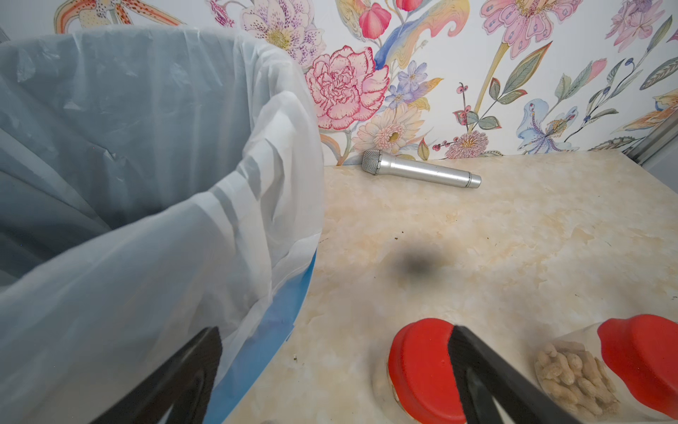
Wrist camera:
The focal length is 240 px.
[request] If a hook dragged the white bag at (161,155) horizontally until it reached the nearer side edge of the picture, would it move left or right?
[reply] left
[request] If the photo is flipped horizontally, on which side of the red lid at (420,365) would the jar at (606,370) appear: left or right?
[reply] left
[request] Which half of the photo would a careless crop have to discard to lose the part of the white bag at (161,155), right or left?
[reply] left
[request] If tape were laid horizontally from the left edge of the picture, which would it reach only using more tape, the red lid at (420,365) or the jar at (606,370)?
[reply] the jar
